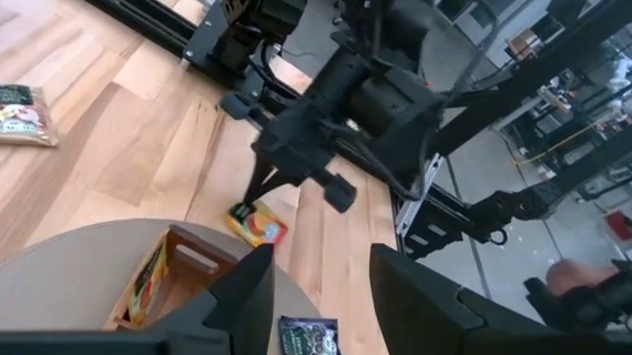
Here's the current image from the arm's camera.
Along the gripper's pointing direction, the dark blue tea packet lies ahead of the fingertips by 8.4 inches.
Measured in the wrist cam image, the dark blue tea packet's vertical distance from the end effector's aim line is 8.3 inches down.
